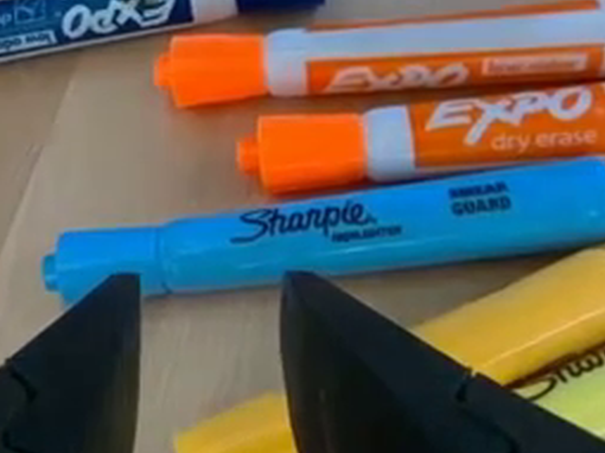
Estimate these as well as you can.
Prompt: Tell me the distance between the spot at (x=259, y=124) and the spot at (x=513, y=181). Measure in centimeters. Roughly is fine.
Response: Straight line: 6 centimeters.

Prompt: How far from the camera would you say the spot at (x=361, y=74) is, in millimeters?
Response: The depth is 190 millimeters.

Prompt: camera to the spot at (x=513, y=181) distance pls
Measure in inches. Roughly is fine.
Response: The camera is 7 inches from the spot at (x=513, y=181).

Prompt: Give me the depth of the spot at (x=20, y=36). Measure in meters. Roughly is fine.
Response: That's 0.20 meters.

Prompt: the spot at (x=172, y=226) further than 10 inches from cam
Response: No.

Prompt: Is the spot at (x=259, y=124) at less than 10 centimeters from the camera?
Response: No.

